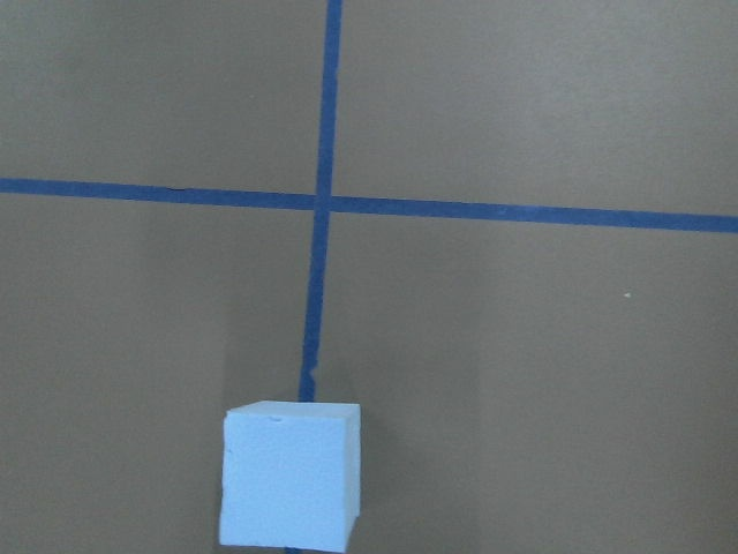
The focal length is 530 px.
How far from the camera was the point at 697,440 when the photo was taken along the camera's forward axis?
0.29 m

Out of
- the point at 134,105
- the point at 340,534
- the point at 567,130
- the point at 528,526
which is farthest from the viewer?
the point at 134,105

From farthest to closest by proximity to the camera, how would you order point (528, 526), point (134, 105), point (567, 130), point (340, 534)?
point (134, 105) > point (567, 130) > point (528, 526) > point (340, 534)

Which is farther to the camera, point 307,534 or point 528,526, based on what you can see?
point 528,526

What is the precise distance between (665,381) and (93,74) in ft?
1.30

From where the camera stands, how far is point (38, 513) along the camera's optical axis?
314 millimetres

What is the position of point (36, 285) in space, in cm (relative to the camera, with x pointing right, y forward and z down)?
(-20.8, 33.2, 0.7)

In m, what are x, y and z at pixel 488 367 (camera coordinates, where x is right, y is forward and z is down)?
(0.068, 0.303, 0.053)

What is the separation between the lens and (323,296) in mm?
316

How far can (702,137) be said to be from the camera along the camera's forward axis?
30.8 centimetres

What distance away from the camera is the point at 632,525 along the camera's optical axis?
285mm

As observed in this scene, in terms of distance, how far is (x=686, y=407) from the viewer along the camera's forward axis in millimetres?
290

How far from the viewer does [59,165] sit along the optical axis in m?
0.34

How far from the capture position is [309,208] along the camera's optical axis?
323 millimetres

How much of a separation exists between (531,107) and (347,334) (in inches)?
6.85

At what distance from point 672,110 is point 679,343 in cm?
13.6

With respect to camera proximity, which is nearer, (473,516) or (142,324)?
(473,516)

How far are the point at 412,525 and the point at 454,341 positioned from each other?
0.10m

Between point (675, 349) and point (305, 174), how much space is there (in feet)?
0.77

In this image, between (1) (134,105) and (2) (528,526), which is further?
(1) (134,105)

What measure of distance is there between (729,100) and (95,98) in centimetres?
39.0

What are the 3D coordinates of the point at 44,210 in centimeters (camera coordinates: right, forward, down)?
(-20.7, 33.7, -4.1)

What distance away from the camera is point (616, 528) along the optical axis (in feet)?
0.94
